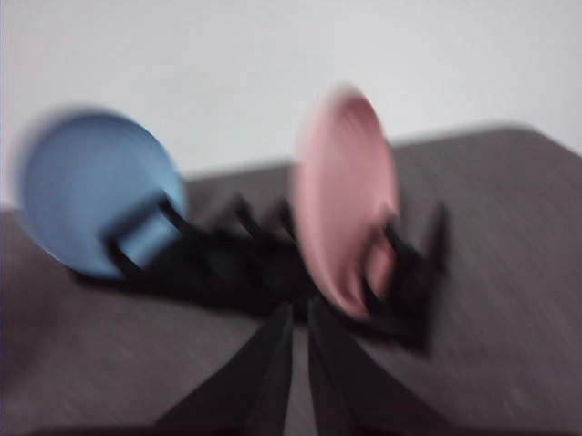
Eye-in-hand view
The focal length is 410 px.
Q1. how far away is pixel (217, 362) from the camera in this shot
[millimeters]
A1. Estimated at 362 mm.

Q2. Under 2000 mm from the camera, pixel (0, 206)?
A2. yes

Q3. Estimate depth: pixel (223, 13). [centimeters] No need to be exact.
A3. 63 cm, roughly.

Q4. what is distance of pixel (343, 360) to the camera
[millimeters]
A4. Pixel (343, 360) sits about 80 mm away.

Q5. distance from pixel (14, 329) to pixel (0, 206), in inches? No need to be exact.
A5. My estimate is 16 in.

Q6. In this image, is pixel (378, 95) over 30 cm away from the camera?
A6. yes

